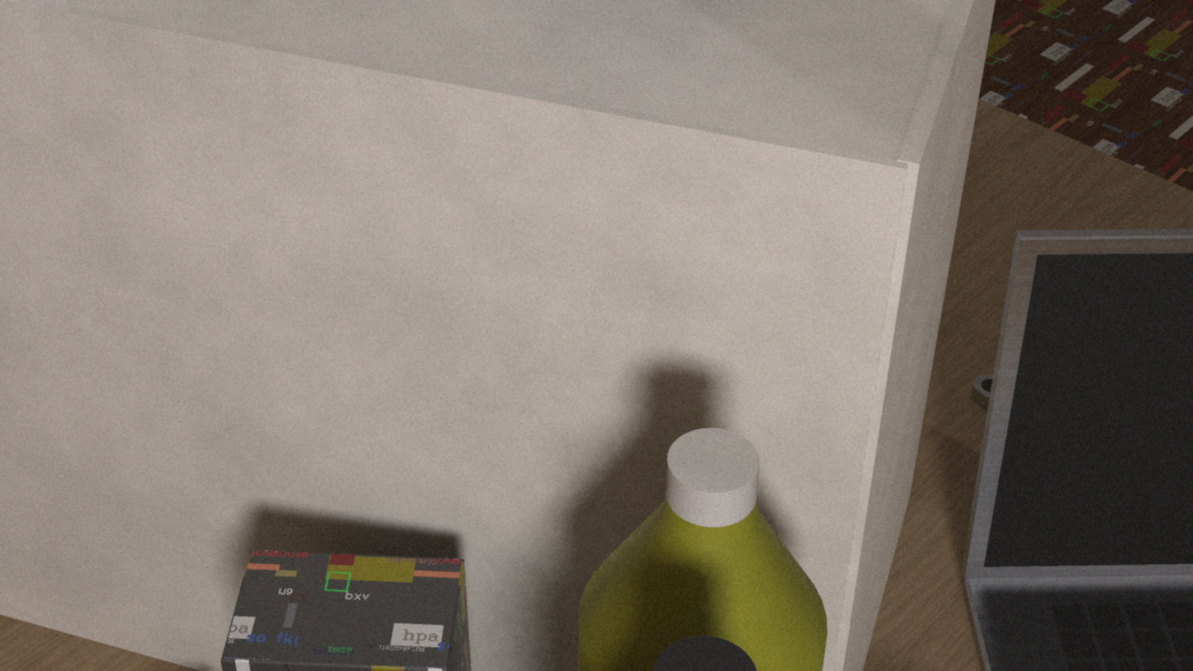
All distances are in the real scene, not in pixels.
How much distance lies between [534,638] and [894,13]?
323 millimetres

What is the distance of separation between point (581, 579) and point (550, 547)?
21 mm

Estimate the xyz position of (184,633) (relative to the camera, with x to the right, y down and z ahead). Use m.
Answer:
(-0.206, 0.149, 0.880)

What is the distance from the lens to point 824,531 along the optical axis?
2.270 feet

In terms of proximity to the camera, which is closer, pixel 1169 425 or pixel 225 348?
pixel 225 348

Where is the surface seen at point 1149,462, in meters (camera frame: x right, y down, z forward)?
(0.278, 0.064, 0.889)

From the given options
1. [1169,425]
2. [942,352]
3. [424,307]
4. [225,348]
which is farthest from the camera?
[942,352]

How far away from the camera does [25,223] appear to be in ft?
2.387

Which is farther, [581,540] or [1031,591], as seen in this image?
[1031,591]

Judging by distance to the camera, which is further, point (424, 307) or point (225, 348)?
point (225, 348)

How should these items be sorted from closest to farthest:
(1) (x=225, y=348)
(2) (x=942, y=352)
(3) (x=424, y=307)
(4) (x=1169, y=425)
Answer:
(3) (x=424, y=307)
(1) (x=225, y=348)
(4) (x=1169, y=425)
(2) (x=942, y=352)

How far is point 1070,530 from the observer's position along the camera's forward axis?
91.3 cm

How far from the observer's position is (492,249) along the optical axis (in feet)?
2.148

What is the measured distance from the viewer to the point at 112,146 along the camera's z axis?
26.92 inches

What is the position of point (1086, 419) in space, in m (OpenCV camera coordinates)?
(0.242, 0.041, 0.872)

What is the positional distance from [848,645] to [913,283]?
6.65 inches

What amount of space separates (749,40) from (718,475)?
16.7 centimetres

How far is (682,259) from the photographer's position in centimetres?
62.9

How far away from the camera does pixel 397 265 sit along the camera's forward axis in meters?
0.675

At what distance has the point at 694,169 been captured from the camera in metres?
0.603

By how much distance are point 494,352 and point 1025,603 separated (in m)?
0.374

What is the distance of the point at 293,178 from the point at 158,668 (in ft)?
1.131

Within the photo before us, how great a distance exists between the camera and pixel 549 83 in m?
0.614
